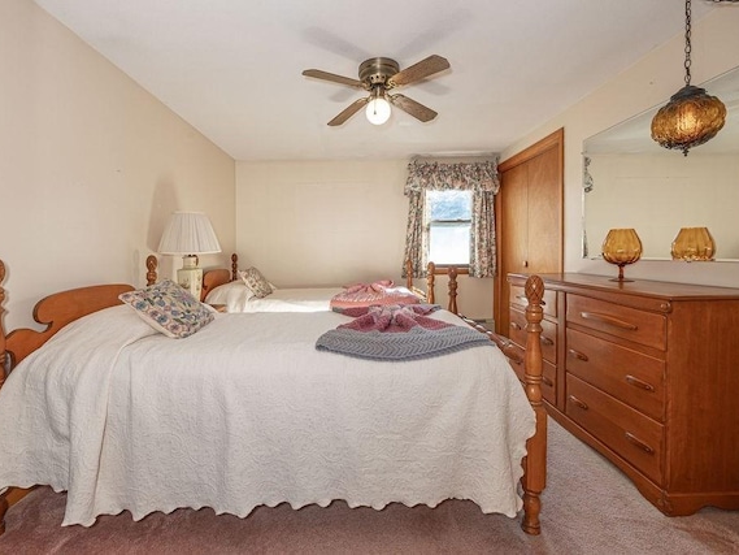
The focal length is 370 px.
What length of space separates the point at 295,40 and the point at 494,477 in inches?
97.8

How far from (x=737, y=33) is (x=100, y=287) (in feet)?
12.1

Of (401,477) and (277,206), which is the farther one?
(277,206)

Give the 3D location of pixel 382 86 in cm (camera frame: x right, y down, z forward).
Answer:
(8, -124, 239)

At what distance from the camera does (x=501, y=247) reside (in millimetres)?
4850

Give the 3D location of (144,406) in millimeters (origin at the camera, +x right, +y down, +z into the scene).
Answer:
(-906, 518, 1447)

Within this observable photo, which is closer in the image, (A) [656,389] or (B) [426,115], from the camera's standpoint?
(A) [656,389]

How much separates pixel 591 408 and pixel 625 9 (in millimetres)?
2219

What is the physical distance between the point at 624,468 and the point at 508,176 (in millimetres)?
3494

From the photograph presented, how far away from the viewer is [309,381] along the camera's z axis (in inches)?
57.9

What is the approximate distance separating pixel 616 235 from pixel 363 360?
6.67ft

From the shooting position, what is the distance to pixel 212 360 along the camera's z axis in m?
1.51

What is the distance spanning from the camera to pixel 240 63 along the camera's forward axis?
2.40 metres

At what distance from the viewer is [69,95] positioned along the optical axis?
203 cm

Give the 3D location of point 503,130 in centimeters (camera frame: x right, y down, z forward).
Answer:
(140, -154, 390)

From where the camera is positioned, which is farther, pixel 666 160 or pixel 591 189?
pixel 591 189

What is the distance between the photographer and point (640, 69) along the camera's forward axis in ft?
8.20

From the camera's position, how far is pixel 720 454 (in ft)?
5.73

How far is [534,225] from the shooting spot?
402 cm

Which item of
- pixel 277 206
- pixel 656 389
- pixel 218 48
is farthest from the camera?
pixel 277 206

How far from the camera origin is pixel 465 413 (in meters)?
1.47

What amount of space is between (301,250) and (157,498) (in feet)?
12.1

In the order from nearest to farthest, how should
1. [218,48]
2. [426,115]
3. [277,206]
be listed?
1. [218,48]
2. [426,115]
3. [277,206]
